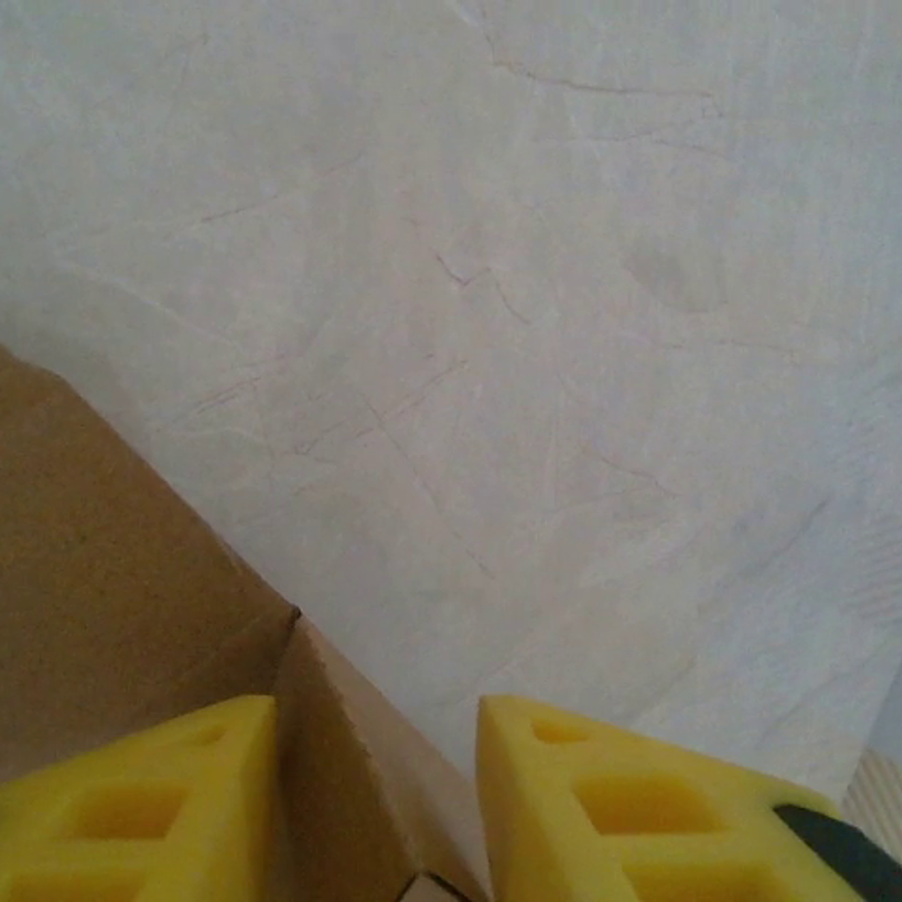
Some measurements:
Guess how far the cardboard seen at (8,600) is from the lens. 10.6cm
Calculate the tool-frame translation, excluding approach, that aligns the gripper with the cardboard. 5.3cm to the left, 0.7cm up
